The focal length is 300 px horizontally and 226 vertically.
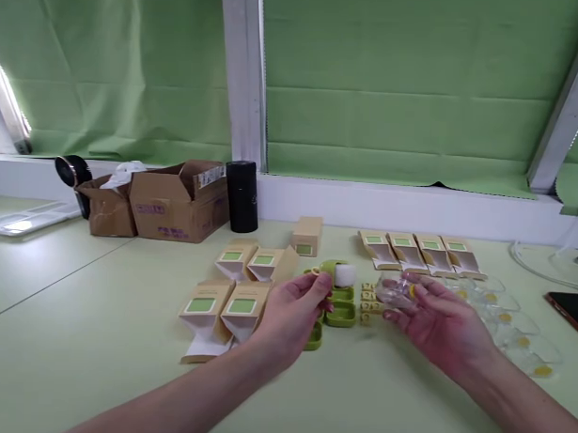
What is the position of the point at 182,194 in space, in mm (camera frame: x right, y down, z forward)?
(-214, -63, 639)

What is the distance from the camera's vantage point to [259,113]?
73.7 cm

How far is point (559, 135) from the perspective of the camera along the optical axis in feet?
1.991

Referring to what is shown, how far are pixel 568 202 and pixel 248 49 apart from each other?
87.7 centimetres

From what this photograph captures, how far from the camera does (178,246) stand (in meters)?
0.710

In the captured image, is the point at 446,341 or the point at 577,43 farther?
the point at 577,43

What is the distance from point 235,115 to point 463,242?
0.668 meters

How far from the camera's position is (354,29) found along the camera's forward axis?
0.593 m

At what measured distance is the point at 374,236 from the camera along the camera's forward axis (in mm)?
648

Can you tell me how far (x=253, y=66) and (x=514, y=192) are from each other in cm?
75.5

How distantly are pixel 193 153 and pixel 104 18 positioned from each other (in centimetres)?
45.8

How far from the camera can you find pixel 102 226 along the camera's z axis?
29.34 inches

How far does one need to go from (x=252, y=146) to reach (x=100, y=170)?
1.425 feet

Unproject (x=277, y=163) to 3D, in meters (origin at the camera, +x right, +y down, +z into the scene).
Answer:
(-0.033, -0.202, 0.848)

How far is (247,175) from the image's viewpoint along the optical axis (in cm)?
68.6

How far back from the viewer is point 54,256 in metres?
0.678

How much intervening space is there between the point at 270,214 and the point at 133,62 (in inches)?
24.11

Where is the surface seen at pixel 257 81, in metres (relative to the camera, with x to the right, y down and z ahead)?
(-0.078, -0.431, 0.686)

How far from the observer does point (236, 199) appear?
70.5 cm
